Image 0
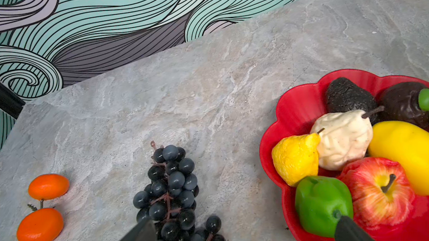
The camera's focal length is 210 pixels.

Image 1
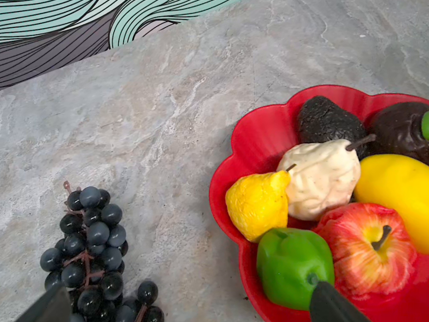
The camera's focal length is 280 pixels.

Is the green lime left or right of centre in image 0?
Right
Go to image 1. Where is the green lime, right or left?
Right
